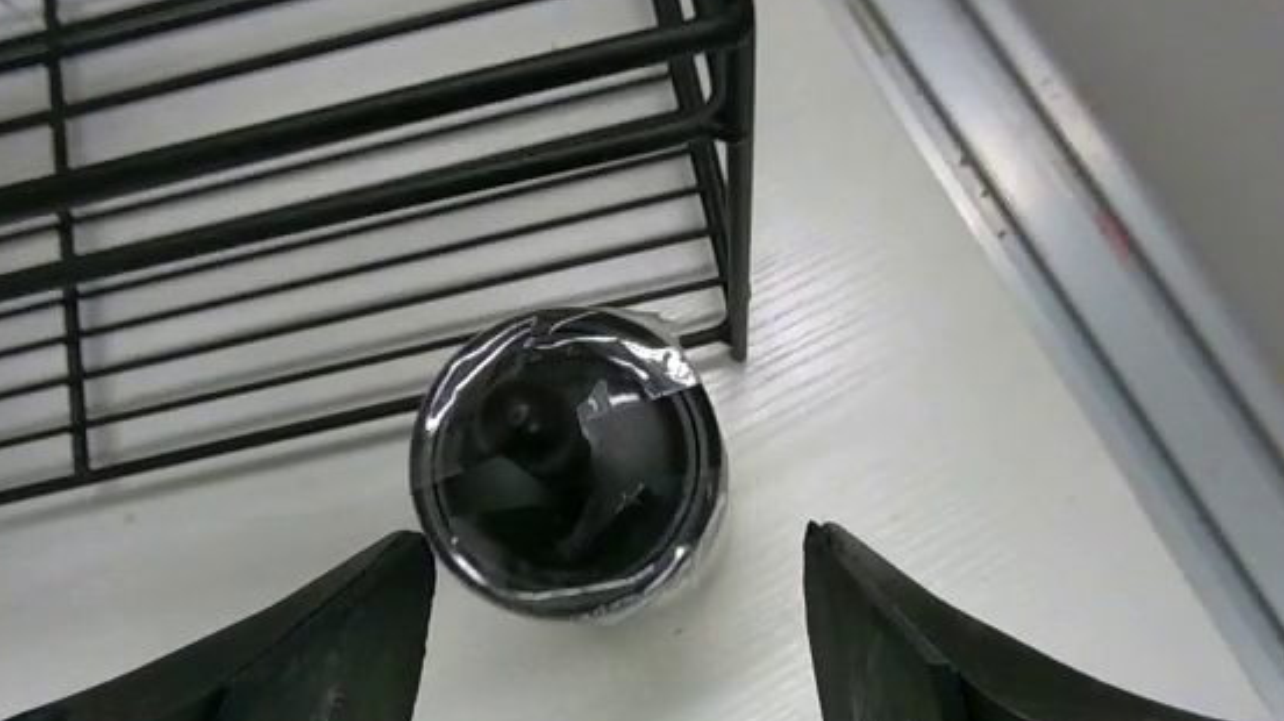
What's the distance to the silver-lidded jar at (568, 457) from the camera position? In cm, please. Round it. 16 cm
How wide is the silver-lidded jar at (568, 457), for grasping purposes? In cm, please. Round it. 6 cm
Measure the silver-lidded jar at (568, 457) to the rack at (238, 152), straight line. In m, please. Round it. 0.07 m
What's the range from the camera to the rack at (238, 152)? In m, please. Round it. 0.13 m
